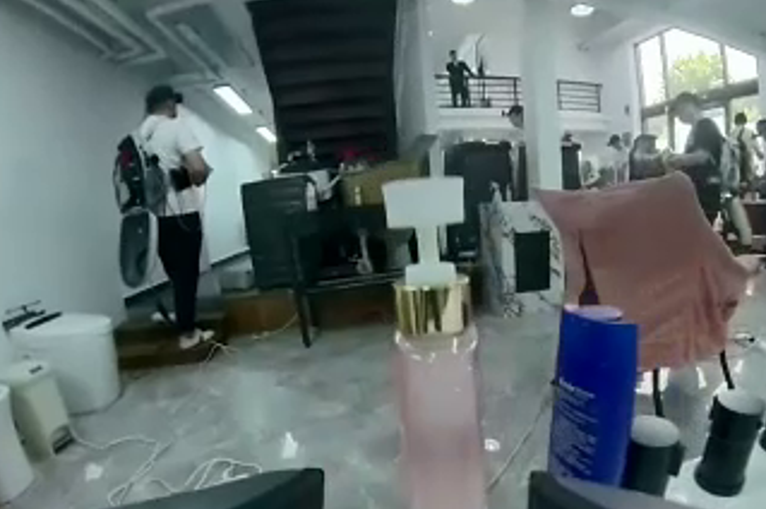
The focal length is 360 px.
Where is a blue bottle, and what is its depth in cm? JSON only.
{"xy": [596, 394], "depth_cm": 19.1}
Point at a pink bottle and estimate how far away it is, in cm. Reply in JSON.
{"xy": [445, 414], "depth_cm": 16.9}
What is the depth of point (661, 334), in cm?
102.5
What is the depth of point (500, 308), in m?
2.62
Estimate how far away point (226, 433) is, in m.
1.37
